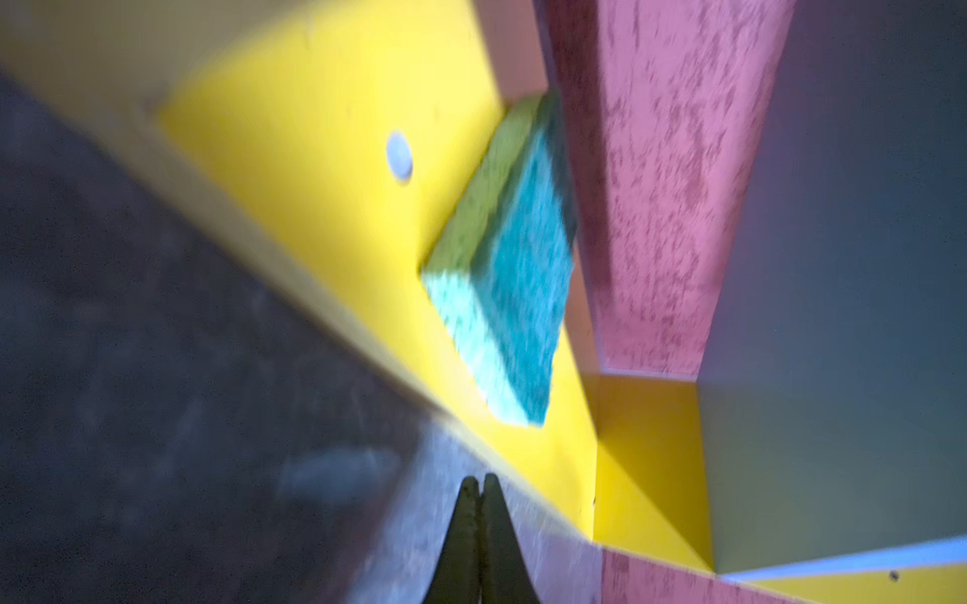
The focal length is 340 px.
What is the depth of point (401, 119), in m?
0.08
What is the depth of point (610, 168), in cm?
39.0
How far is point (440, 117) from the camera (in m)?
0.09
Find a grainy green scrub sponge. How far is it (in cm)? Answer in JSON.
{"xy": [498, 267], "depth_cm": 9.0}
